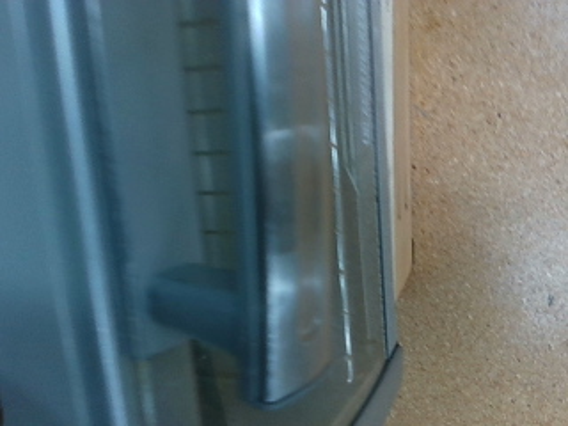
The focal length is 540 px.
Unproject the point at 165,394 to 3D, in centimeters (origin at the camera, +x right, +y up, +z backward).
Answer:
(-3.3, -4.7, -14.2)

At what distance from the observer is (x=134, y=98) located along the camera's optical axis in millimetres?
126

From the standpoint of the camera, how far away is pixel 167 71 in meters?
0.132

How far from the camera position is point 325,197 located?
107mm

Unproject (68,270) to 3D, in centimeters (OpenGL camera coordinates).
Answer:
(-5.3, -1.4, -12.9)

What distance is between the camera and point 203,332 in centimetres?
12.0

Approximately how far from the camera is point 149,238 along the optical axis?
5.14 inches

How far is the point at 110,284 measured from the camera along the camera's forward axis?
0.130 meters

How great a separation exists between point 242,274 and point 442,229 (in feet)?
0.862

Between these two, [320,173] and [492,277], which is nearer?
[320,173]

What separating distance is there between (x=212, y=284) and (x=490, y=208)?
0.252 meters

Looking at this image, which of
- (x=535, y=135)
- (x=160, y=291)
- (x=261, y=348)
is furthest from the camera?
(x=535, y=135)

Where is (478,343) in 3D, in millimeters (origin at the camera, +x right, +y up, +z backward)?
(119, -85, -352)

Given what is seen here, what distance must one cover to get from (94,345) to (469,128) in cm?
26.1

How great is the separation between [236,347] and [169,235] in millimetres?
38

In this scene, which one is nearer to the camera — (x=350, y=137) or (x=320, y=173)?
(x=320, y=173)

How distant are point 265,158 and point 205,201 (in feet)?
0.171

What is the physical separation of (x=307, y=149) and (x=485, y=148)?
25.3cm

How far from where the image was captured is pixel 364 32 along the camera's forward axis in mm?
256

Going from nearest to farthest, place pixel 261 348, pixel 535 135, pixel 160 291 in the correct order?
1. pixel 261 348
2. pixel 160 291
3. pixel 535 135

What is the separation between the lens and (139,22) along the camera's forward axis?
0.413 feet

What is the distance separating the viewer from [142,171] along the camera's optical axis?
0.421 feet

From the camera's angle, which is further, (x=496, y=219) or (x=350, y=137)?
(x=496, y=219)
